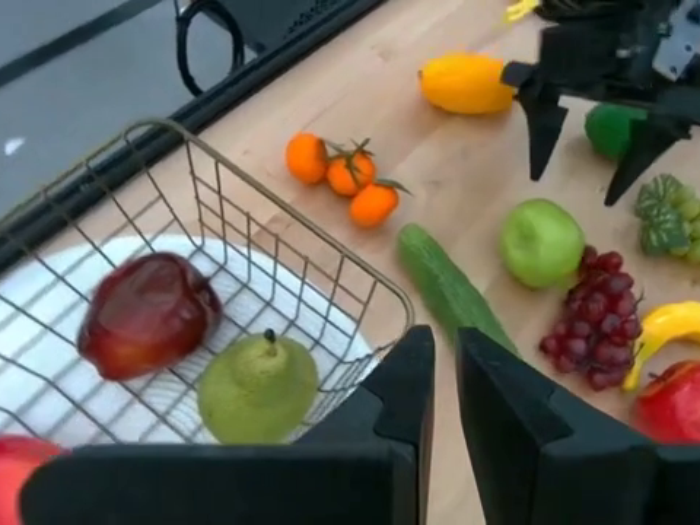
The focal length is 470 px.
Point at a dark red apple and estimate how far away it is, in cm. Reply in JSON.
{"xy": [153, 315], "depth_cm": 30.2}
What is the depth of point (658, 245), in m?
0.45
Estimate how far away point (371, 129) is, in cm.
48.0
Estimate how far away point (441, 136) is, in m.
0.49
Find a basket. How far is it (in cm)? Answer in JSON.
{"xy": [13, 385], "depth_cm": 32.8}
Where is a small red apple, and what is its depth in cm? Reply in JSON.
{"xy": [691, 406], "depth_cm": 34.3}
